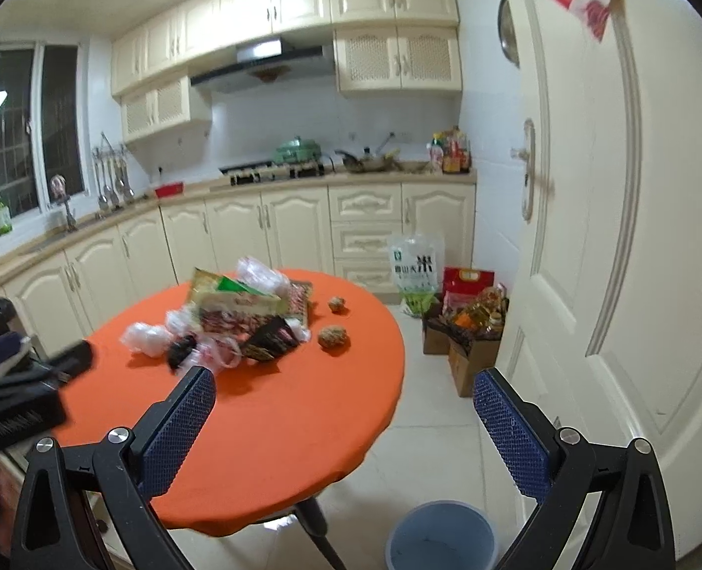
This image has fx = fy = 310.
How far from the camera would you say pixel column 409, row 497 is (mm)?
Roughly 786 mm from the viewpoint.

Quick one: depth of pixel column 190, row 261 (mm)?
1914 mm.

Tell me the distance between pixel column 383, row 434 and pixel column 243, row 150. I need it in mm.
My estimate is 2111 mm.

